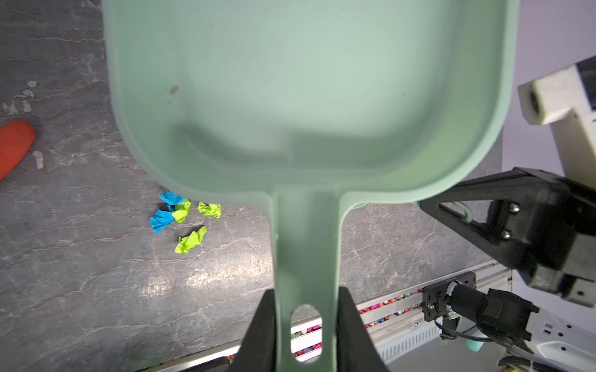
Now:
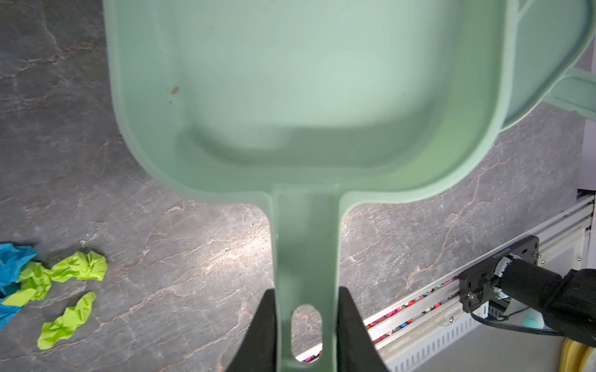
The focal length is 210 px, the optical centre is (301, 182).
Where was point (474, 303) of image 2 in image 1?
[432, 314]
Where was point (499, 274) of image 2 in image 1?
[449, 294]
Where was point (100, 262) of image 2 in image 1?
[219, 207]
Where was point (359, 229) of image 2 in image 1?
[362, 232]
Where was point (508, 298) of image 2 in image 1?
[457, 317]
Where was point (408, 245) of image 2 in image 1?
[391, 253]
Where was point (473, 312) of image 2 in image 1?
[433, 321]
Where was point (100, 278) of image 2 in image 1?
[218, 216]
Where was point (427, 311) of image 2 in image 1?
[399, 313]
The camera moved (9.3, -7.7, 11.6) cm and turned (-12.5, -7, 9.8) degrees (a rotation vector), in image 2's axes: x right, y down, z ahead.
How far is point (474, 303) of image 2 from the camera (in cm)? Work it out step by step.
Match in image 1: (432, 314)
Lens distortion: small, but non-square pixels can throw off triangulation
Depth by eye ≈ 35.4 cm
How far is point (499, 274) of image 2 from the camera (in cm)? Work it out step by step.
Match in image 1: (449, 294)
Lens distortion: small, but non-square pixels can throw off triangulation
Depth by eye ≈ 35.3 cm
